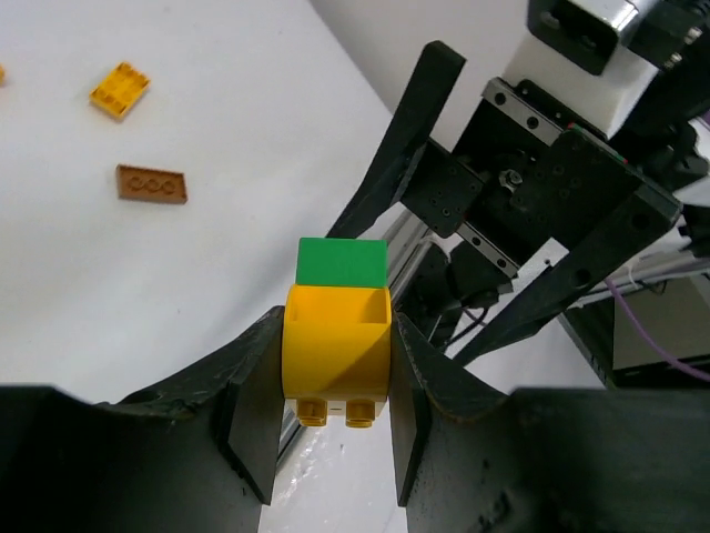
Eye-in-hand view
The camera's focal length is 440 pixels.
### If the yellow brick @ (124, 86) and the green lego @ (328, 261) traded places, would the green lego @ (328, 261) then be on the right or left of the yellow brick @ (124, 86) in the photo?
left

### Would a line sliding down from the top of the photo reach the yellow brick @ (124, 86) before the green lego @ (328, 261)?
yes

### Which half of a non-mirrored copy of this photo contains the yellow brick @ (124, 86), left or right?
left

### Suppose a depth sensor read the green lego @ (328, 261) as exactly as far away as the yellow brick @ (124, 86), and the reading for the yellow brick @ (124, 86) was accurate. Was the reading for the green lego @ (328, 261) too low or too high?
too high

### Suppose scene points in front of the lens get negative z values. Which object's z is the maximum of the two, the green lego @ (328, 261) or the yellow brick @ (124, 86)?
the green lego

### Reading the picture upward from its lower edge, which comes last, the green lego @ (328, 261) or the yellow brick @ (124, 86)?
the yellow brick

